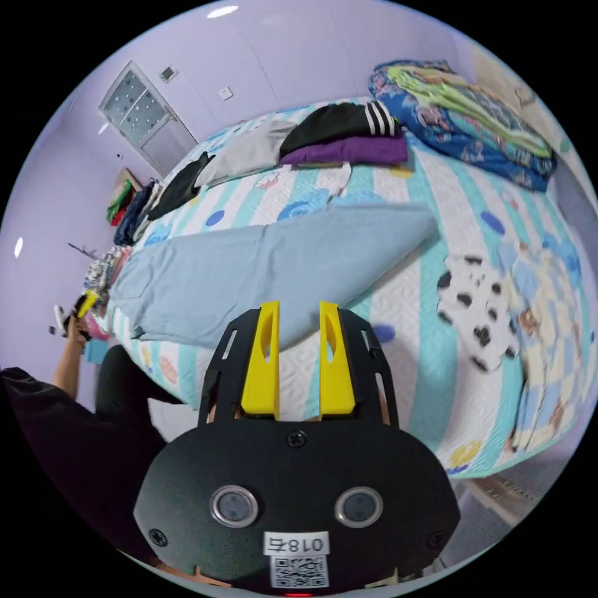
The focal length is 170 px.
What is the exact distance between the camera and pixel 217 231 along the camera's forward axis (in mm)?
370

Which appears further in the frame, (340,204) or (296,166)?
(296,166)

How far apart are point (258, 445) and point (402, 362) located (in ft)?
0.690

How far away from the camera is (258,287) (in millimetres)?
268

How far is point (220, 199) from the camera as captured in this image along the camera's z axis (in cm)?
43.9

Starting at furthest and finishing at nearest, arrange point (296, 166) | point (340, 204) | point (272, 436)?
point (296, 166) > point (340, 204) > point (272, 436)

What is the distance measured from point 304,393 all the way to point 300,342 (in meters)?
0.067

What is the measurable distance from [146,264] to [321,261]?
1.835ft

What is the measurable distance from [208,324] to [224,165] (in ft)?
1.639

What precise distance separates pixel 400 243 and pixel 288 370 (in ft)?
0.777

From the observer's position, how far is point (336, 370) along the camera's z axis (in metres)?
0.074

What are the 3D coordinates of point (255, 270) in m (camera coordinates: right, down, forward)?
(-0.077, -0.059, 0.286)

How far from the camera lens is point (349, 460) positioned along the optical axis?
0.126 feet

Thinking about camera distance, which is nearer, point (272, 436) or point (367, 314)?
point (272, 436)

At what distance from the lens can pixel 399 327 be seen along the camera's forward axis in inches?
8.30

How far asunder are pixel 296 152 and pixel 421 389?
0.534 metres

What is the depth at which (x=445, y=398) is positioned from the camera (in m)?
0.157

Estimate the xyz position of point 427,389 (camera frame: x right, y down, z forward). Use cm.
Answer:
(15.9, 10.5, 17.2)

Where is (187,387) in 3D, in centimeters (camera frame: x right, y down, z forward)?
(-22.7, 16.4, 28.3)

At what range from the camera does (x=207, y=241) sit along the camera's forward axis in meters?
0.359

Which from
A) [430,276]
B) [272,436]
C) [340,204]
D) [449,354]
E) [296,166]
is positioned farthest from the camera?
[296,166]

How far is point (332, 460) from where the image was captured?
0.039 meters

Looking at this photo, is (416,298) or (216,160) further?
(216,160)
